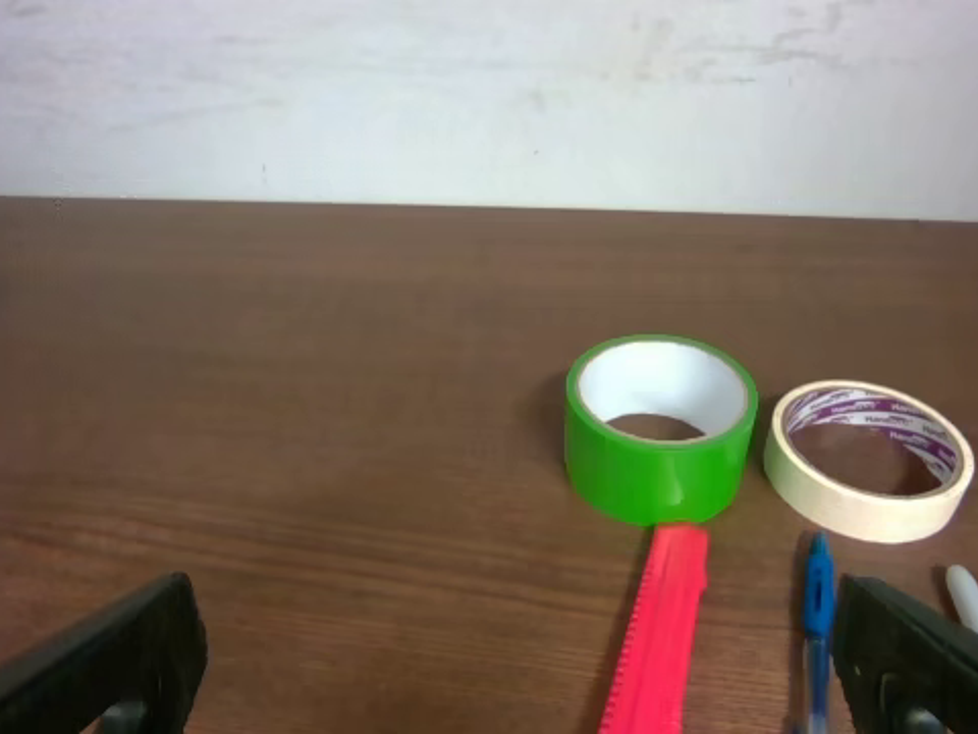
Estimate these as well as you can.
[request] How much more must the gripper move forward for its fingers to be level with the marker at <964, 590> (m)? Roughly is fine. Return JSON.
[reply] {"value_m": 0.13}
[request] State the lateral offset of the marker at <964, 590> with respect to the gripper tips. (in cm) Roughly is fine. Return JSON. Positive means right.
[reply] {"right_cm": 18}
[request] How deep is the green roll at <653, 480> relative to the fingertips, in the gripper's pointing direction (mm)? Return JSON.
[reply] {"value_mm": 173}
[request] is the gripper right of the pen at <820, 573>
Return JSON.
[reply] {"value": false}
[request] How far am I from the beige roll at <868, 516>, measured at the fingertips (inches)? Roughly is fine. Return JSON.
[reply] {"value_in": 10}
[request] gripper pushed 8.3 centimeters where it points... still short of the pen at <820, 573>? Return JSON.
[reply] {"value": true}
